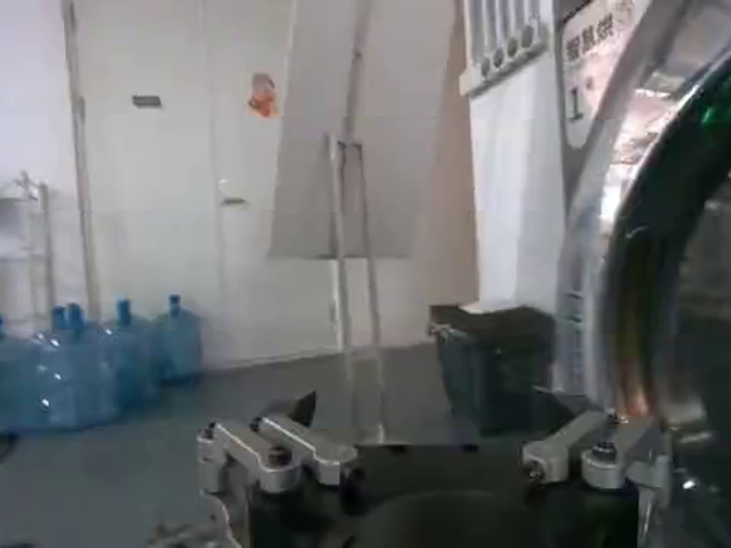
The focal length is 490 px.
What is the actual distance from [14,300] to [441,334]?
2.23 meters

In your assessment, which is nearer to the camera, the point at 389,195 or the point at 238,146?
the point at 389,195

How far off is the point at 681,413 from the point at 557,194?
129.8cm

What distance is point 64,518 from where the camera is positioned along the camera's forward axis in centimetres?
134.8

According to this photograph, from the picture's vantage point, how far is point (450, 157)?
123.31 inches

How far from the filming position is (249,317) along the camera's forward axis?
9.961 feet

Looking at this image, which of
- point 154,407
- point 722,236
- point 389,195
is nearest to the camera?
point 722,236

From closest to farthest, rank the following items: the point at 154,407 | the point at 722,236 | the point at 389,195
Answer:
the point at 722,236 < the point at 389,195 < the point at 154,407

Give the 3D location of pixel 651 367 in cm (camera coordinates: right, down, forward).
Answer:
(23.8, 7.7, 38.9)

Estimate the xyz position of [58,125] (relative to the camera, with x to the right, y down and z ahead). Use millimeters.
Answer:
(-1579, -764, 2680)

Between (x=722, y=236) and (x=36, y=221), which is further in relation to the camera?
(x=36, y=221)

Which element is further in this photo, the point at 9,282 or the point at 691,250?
the point at 9,282

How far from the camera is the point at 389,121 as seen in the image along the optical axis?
156.1cm

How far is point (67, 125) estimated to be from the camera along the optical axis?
8.832ft

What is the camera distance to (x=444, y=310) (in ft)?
5.95

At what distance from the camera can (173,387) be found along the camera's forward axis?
8.965 feet

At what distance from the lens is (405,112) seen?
158.5cm

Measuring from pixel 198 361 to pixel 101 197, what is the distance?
103.0cm

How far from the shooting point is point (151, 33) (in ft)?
9.16

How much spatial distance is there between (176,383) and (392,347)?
129.5 centimetres

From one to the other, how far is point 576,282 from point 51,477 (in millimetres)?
1823

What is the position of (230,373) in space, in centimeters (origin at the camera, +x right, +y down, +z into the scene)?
(-80.3, 59.3, 301.3)

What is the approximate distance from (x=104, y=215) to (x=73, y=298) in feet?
1.55
